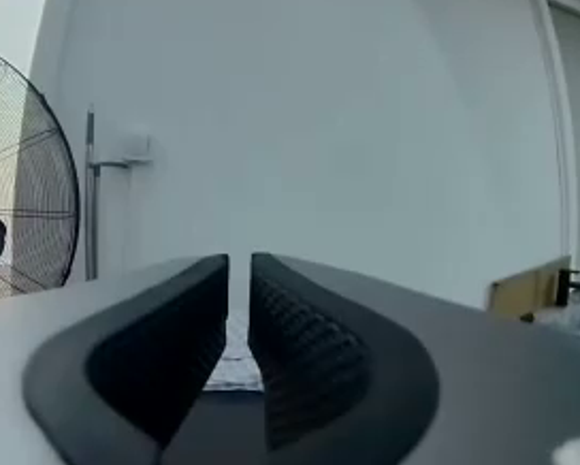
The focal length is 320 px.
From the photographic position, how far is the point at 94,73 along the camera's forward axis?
78.4 centimetres

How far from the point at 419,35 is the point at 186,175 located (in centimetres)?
106.0

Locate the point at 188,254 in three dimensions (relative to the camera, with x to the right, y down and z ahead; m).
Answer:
(-0.295, 0.076, 0.968)

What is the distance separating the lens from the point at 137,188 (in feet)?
2.92

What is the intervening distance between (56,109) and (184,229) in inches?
21.27

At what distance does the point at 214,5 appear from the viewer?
33.29 inches

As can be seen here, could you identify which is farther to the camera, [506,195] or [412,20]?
[506,195]

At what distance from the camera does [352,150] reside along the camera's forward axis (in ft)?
3.54

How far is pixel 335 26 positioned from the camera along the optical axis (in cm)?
98.8

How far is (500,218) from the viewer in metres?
1.36

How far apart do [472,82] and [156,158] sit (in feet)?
4.30

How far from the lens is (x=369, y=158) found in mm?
1104

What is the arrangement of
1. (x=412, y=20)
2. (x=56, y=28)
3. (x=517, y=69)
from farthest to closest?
(x=517, y=69), (x=412, y=20), (x=56, y=28)

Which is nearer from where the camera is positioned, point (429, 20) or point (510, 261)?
point (429, 20)

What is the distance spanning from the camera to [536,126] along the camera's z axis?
1402mm

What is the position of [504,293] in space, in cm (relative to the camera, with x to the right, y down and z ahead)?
(92.9, 32.4, 141.0)

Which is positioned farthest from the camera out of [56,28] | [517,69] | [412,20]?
[517,69]

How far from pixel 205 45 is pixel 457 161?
1059mm

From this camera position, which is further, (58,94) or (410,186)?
(410,186)

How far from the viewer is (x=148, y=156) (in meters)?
0.88

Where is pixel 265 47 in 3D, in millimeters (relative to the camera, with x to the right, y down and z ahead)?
(-70, -589, 925)

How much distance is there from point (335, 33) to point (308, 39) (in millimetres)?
118

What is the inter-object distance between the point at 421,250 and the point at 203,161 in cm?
84.5
